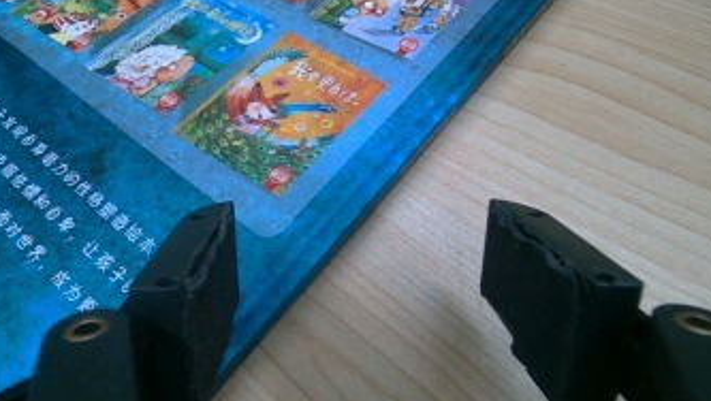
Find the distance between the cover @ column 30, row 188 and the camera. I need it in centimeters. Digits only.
12.4
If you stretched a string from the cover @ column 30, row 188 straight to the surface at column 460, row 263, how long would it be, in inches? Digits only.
4.8
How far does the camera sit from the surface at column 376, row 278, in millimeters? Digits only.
123
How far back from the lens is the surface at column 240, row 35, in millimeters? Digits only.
155
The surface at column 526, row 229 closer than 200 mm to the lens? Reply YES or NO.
YES
